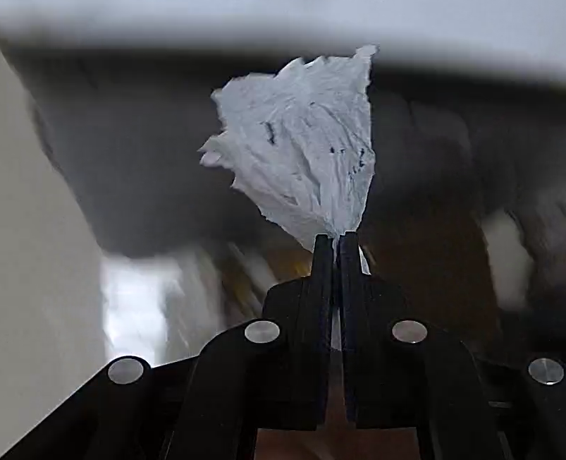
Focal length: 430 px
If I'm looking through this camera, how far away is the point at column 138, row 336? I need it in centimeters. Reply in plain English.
The point at column 138, row 336 appears at a camera distance of 83.6 cm.

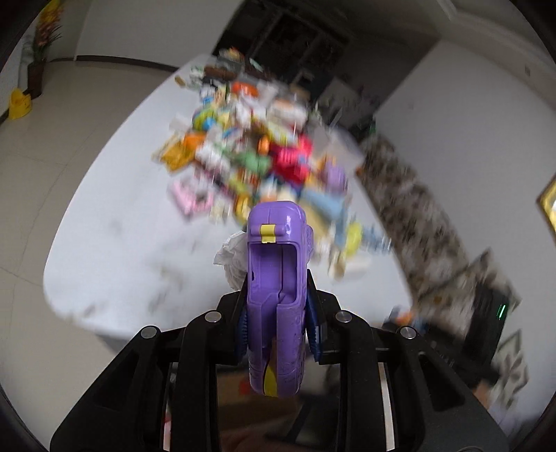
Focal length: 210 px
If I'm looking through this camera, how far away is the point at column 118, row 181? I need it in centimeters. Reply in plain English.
The point at column 118, row 181 appears at a camera distance of 27.7 cm.

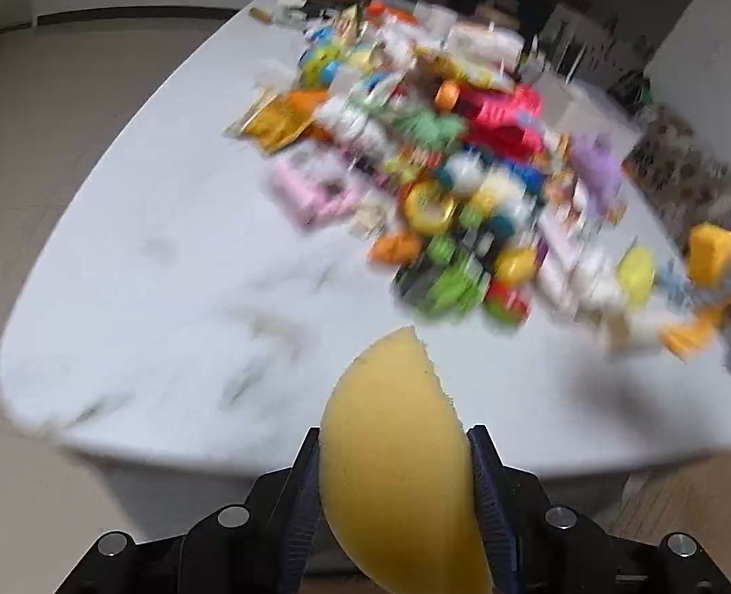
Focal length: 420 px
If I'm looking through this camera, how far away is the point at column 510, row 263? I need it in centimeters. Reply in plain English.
The point at column 510, row 263 appears at a camera distance of 31.7 cm.

